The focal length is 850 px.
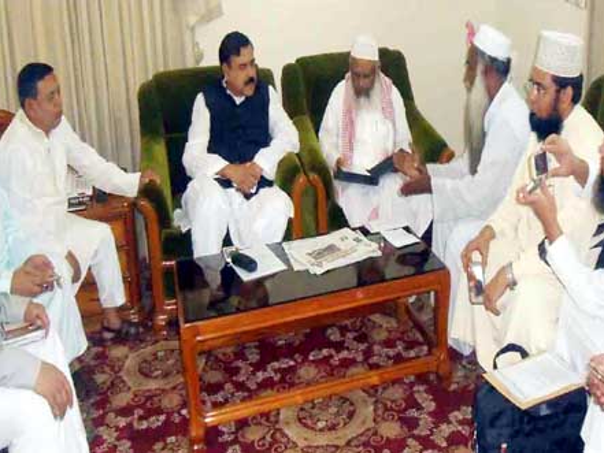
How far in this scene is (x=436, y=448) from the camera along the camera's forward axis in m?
3.01

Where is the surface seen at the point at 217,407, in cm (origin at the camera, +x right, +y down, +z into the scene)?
(-32, 69, 325)

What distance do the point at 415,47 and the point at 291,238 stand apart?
2013 mm

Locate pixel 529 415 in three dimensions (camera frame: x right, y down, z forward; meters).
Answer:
(0.64, 0.53, 2.36)

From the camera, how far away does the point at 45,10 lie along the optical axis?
178 inches

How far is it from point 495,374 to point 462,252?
3.25 ft

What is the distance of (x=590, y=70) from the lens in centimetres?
418

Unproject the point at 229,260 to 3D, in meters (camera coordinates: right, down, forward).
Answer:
(-0.29, 0.13, 3.35)

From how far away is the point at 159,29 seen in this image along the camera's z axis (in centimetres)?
467

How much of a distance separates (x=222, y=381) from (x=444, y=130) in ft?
9.41

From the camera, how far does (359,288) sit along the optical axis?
3098 millimetres

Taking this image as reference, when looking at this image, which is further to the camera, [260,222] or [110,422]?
[260,222]

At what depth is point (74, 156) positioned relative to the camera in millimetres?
3957

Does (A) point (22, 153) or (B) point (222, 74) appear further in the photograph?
(B) point (222, 74)

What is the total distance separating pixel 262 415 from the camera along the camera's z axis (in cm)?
325

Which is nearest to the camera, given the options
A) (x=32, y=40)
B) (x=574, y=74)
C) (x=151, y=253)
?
(x=574, y=74)

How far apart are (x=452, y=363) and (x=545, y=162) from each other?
98cm

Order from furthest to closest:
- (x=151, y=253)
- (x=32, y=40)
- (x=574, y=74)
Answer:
(x=32, y=40)
(x=151, y=253)
(x=574, y=74)

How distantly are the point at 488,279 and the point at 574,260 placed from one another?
25.6 inches

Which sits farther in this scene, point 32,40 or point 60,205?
point 32,40

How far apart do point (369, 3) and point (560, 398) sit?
11.1 ft

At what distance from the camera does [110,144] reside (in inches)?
190

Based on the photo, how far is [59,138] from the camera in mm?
3839
